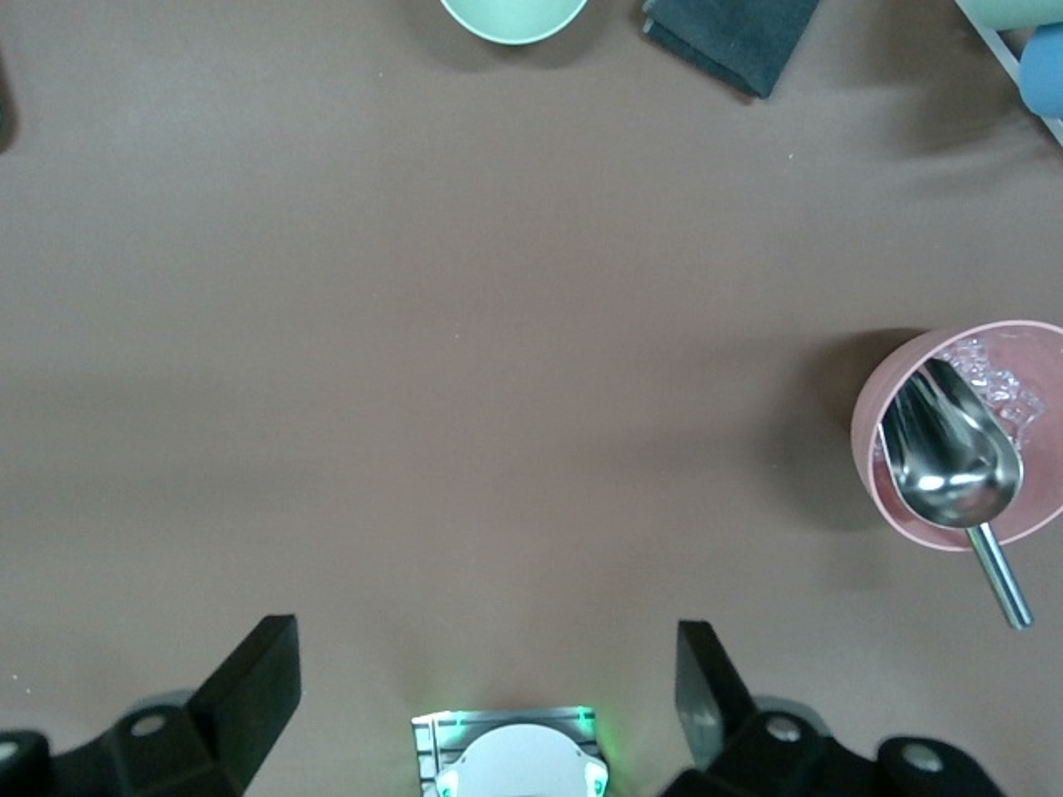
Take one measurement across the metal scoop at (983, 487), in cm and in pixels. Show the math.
Physical size ≈ 8.2 cm
Edges: (940, 525), (1019, 458)
Size in the image = √((1019 − 940)² + (525 − 458)²) = 104 px
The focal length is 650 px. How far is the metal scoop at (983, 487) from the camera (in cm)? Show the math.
Depth = focal length × physical size ÷ size in the image = 650 × 8.2 ÷ 104 = 51.2 cm
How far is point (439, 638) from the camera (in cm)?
65.0
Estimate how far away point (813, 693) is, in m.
0.69
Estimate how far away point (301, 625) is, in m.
0.64
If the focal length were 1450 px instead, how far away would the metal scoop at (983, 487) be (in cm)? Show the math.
Depth = focal length × physical size ÷ size in the image = 1450 × 8.2 ÷ 104 = 114.3 cm
